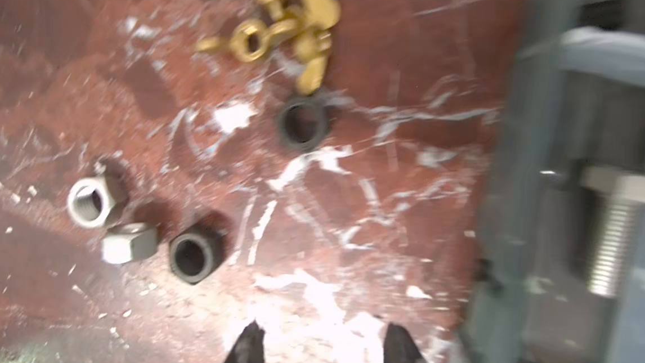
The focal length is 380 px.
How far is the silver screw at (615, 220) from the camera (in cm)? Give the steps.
Actual size ≈ 5.0 cm
Edge pixels: (597, 294), (628, 172)
Size in the image = sqrt((628 - 597)^2 + (294 - 172)^2) = 126 px
Depth = focal length * actual size / size in the image = 380 * 5.0 / 126 = 15.1 cm
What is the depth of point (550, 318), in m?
0.17
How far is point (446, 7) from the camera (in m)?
0.18
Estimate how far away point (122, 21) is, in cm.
19.9
